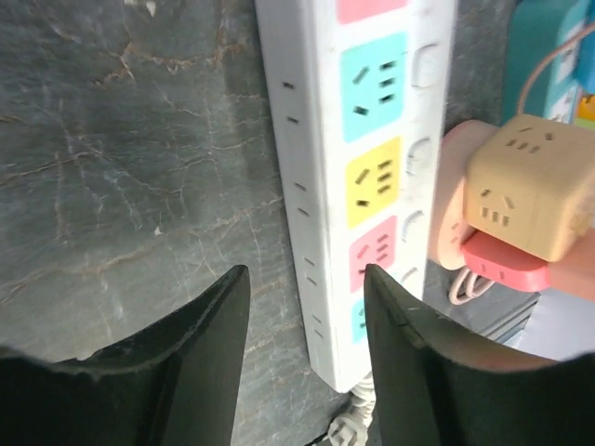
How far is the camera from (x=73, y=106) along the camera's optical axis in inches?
4.59

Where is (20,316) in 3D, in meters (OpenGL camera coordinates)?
(-0.090, -0.031, -0.133)

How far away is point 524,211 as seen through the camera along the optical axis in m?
0.206

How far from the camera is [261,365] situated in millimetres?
233

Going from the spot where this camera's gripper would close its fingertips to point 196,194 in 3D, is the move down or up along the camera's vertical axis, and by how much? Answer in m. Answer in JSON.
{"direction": "up", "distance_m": 0.030}

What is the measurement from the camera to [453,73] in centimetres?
22.8

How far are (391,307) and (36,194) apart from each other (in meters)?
0.107

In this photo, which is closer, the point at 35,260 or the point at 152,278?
the point at 35,260

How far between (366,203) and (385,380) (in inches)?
3.46

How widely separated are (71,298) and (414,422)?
12.1 centimetres

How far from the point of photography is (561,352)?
66.4cm

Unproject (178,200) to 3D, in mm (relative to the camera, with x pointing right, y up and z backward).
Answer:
(-44, 8, -151)

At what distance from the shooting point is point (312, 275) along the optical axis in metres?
0.195

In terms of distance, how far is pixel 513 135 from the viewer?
0.218m

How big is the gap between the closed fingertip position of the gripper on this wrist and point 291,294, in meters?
0.074

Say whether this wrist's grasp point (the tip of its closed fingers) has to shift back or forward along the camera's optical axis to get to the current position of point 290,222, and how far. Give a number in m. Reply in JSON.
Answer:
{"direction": "forward", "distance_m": 0.037}

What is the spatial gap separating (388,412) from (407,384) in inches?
0.98

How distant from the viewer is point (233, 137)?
6.08 inches

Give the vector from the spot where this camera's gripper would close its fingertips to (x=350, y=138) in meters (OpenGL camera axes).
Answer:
(0.017, 0.051, -0.002)

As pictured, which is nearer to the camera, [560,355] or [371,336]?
[371,336]

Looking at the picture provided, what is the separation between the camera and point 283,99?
0.479 feet

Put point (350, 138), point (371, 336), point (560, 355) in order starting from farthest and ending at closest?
point (560, 355), point (350, 138), point (371, 336)

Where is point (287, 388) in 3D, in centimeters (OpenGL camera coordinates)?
(-0.6, -10.9, -26.3)

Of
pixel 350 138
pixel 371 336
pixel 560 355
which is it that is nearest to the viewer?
pixel 371 336

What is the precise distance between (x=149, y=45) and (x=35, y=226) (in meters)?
0.065

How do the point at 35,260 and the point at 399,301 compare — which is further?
the point at 35,260

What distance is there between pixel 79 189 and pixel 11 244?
0.082ft
